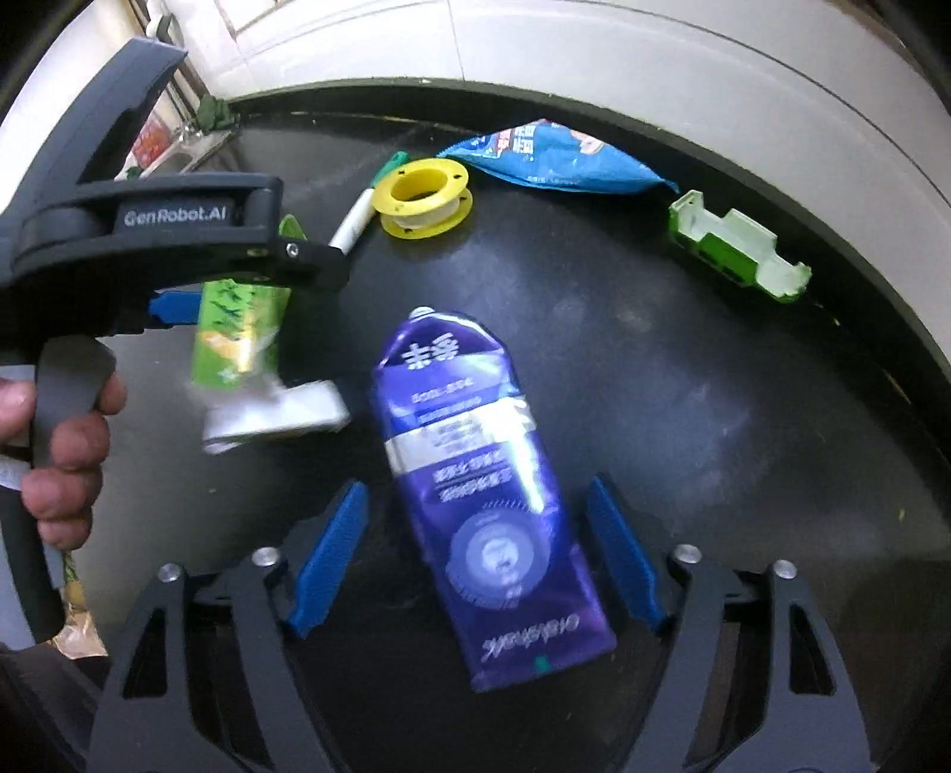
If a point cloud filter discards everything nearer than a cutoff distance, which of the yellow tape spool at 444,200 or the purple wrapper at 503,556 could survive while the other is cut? the yellow tape spool
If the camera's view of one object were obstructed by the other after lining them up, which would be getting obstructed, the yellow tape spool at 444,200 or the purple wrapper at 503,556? the yellow tape spool
